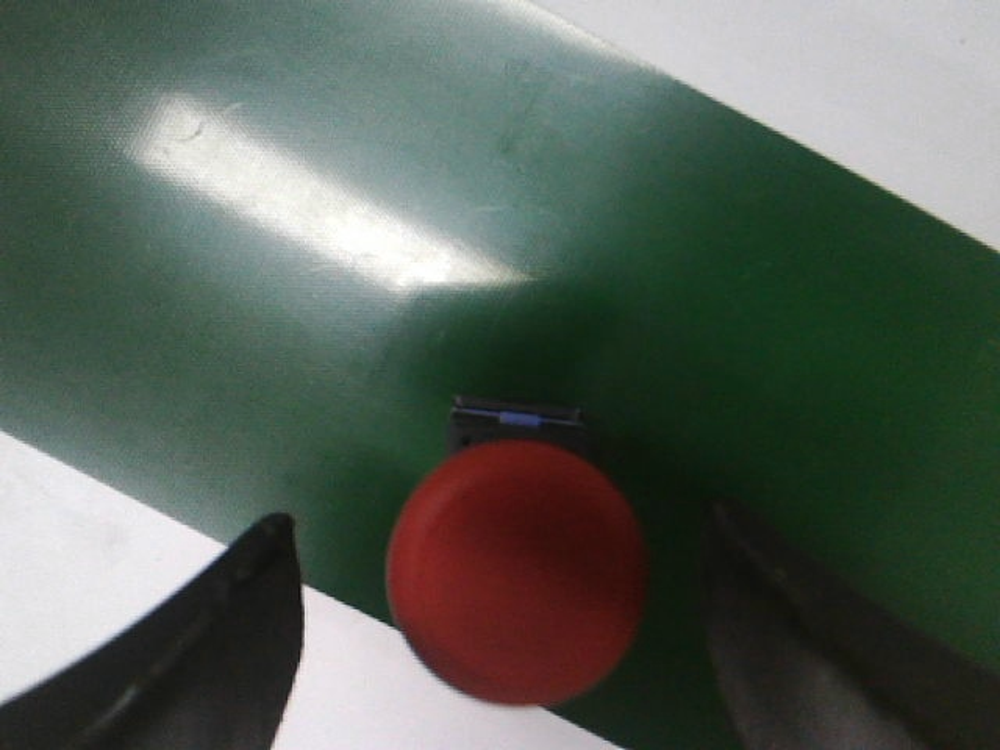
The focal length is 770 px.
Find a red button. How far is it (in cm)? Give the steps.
Position in the image: (516, 566)
Edge pixels: (517, 441), (517, 703)
Span in pixels = 703 - 441 = 262 px
Actual span ≈ 3.9 cm
Distance from the camera = focal length × actual span / span in pixels = 770 × 3.9 / 262 = 11.5 cm
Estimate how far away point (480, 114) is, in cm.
18.1
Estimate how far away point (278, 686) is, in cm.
10.1
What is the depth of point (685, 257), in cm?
18.1
